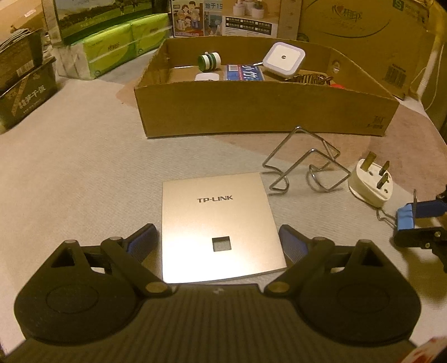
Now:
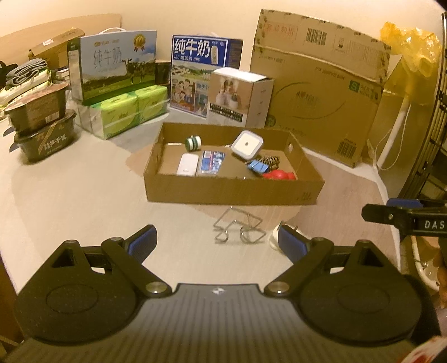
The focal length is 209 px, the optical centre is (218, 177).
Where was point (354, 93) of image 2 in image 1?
[400, 12]
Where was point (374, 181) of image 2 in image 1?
[427, 117]
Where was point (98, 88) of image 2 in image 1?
[79, 22]
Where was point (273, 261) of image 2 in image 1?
[360, 219]
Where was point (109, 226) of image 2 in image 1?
[86, 185]
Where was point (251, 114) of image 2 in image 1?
[282, 24]
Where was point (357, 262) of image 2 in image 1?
on the gripper
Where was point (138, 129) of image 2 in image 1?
[135, 61]
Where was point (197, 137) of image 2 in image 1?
[214, 53]
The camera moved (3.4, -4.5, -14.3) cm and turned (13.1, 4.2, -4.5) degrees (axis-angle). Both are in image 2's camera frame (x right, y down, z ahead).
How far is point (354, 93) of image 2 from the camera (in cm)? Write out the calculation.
Same point in image 1: (400, 12)
Lens distortion: too large to triangulate
Depth ≈ 44.2 cm
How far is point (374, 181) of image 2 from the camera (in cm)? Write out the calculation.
Same point in image 1: (427, 117)
Lens distortion: too large to triangulate
Depth ≈ 50.8 cm
